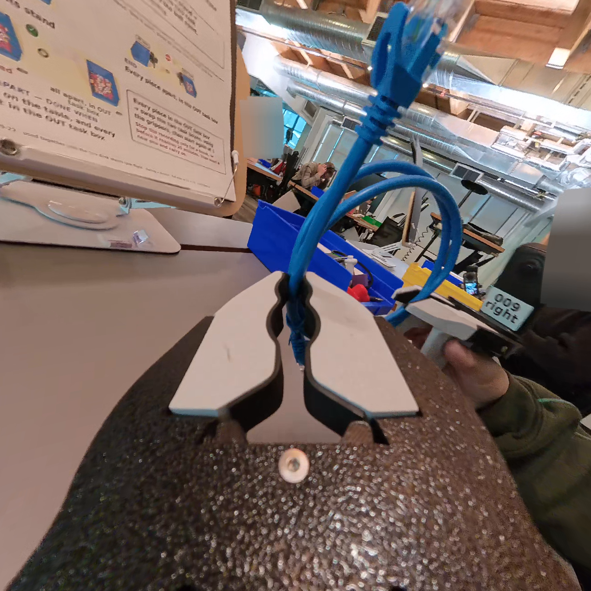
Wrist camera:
[INFO] camera range to the blue bin at (280, 237): 46.5 cm
[INFO] excess range of the spot at (484, 240) relative to the stand at (111, 80): 215.1 cm
[INFO] closest between the spot at (437, 362) and the spot at (3, 564): The spot at (3, 564)
[INFO] d(the spot at (437, 362), the spot at (572, 513)): 19.3 cm
[INFO] the spot at (272, 274) distance from lens: 12.2 cm
